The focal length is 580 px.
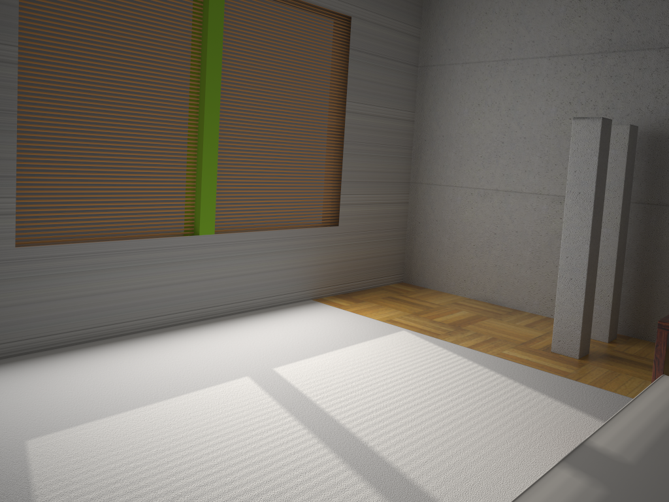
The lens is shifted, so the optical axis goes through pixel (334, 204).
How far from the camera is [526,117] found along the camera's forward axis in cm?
527

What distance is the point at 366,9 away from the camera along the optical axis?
5421mm

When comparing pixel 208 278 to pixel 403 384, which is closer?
pixel 403 384

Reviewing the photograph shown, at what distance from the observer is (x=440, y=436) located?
2784 mm

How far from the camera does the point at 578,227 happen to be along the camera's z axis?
403 cm

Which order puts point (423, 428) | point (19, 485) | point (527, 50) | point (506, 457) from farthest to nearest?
1. point (527, 50)
2. point (423, 428)
3. point (506, 457)
4. point (19, 485)

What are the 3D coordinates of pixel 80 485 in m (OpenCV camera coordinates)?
(-0.97, 1.08, 2.22)

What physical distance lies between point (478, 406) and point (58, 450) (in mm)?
2089

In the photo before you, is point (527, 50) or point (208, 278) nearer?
point (208, 278)

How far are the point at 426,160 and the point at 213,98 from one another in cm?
256

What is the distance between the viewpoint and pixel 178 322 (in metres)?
4.27

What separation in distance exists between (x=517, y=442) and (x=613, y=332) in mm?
2209

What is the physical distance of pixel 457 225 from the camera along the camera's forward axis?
5796 millimetres

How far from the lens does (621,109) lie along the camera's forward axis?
4716mm

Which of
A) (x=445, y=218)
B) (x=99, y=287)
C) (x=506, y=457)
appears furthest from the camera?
(x=445, y=218)

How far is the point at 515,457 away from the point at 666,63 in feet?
11.2

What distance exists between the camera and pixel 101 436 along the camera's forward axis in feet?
8.51

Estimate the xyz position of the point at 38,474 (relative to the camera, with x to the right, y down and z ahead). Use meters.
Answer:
(-1.16, 1.06, 2.27)

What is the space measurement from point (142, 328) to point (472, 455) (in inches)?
97.0

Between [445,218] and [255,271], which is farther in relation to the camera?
[445,218]

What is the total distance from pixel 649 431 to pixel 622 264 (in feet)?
9.96

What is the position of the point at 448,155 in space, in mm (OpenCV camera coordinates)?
(1156, -502, 5854)

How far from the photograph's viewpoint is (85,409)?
2846 millimetres
